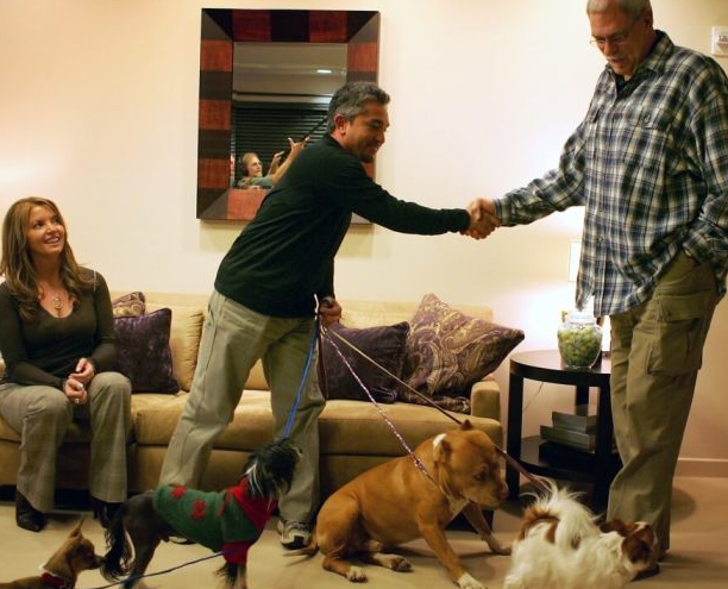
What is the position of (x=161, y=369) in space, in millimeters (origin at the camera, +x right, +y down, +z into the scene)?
(-848, 314, 3371)

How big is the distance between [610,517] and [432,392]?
901mm

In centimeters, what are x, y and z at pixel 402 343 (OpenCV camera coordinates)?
(16, 20, 328)

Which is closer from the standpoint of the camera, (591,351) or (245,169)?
(591,351)

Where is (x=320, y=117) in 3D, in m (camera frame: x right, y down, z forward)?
(-0.21, -0.85, 3.86)

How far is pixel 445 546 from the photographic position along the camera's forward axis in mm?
2433

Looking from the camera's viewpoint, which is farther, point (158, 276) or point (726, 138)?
point (158, 276)

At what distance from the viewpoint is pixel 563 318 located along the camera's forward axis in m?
3.72

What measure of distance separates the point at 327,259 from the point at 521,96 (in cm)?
171

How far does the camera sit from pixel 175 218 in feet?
13.1

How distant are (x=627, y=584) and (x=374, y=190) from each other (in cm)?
144

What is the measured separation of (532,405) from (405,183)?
49.4 inches

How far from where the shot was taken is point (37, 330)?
9.61 feet

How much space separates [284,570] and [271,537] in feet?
1.03

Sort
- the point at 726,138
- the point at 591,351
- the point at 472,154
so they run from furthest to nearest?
the point at 472,154, the point at 591,351, the point at 726,138

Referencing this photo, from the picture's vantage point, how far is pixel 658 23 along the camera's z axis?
148 inches

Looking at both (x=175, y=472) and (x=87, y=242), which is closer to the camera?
(x=175, y=472)

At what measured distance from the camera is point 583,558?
6.62 feet

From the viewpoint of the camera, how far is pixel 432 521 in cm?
244

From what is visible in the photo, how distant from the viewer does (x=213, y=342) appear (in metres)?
2.58

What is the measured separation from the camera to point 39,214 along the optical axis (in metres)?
2.96

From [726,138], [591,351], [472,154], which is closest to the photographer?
[726,138]

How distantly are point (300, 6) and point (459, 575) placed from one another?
9.04 feet
